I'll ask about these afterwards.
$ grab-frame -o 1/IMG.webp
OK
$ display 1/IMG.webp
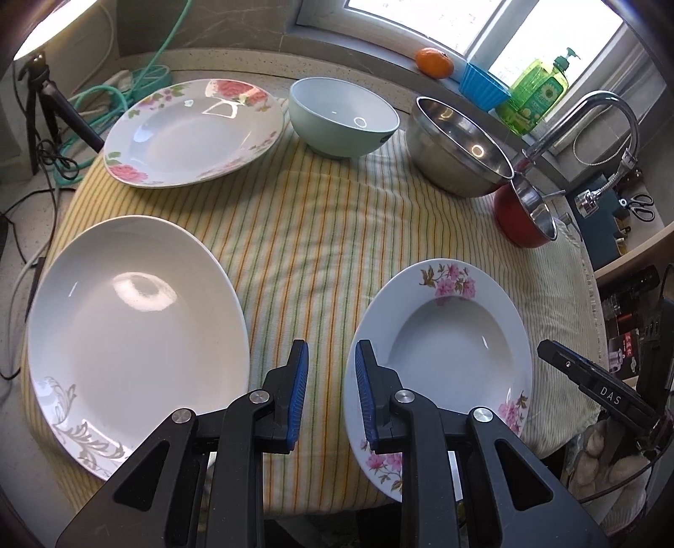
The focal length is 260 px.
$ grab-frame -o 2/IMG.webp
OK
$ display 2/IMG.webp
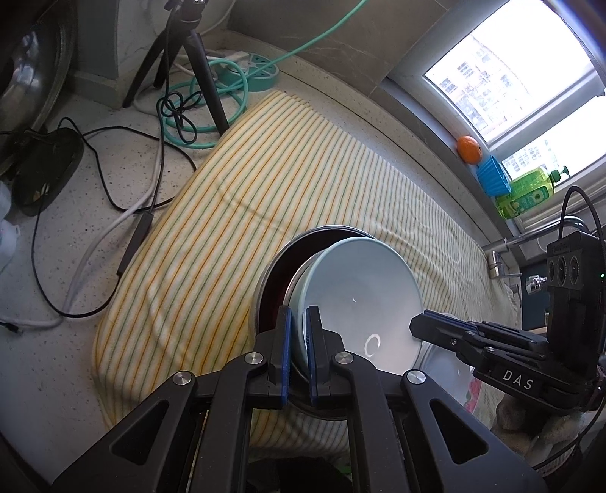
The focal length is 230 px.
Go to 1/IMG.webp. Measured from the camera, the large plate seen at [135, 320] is 14.2cm away.
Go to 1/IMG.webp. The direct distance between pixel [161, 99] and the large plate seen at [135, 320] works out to 23.7cm.
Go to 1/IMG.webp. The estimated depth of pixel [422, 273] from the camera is 18.9cm.
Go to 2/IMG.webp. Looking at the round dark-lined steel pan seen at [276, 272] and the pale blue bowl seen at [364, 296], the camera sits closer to the round dark-lined steel pan.
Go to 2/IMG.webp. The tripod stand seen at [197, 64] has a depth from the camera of 17.0cm.
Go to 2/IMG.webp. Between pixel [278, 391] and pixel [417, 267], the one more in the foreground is pixel [278, 391].
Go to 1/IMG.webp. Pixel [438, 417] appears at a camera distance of 6.6cm.
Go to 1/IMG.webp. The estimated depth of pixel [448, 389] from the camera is 18.5cm.
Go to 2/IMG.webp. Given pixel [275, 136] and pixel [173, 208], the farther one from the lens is pixel [275, 136].
